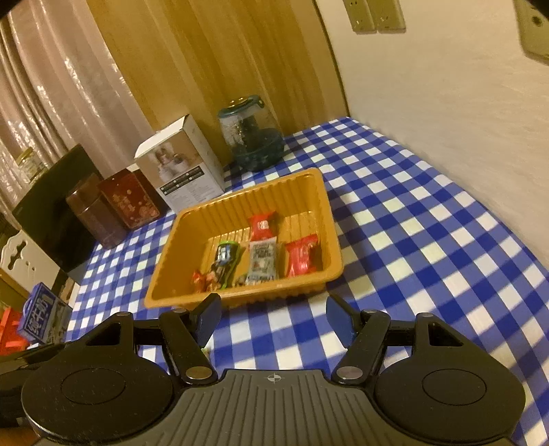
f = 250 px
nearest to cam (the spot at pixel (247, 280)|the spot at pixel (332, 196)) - The spot at pixel (247, 280).
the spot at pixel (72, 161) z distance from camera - 28.5in.
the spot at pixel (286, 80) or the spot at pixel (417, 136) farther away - The spot at pixel (286, 80).
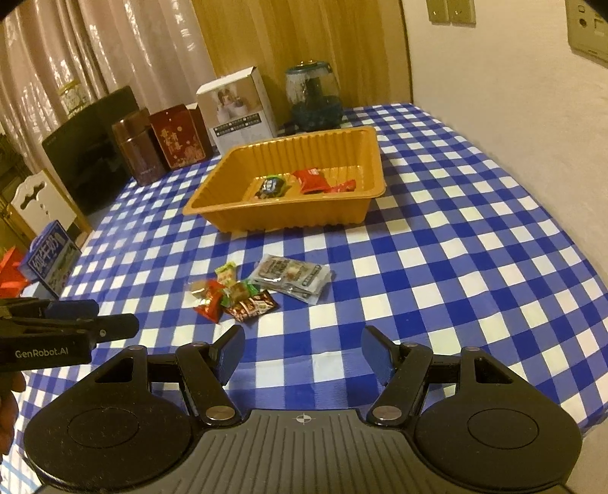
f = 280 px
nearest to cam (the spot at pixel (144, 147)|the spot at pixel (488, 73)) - The spot at pixel (488, 73).
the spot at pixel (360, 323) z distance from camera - 10.5in.
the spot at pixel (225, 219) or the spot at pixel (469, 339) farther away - The spot at pixel (225, 219).
